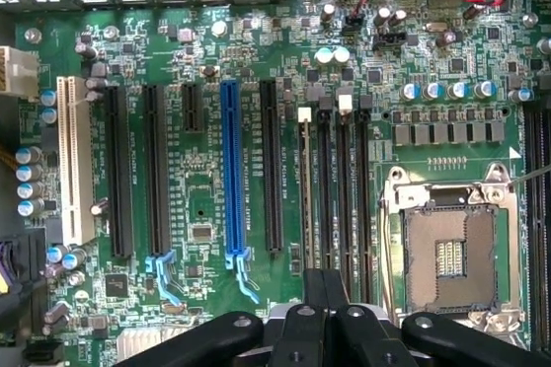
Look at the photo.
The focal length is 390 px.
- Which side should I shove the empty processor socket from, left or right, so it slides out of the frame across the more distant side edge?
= right
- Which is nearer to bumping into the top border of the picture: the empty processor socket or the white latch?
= the white latch
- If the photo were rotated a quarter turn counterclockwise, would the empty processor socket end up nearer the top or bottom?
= top
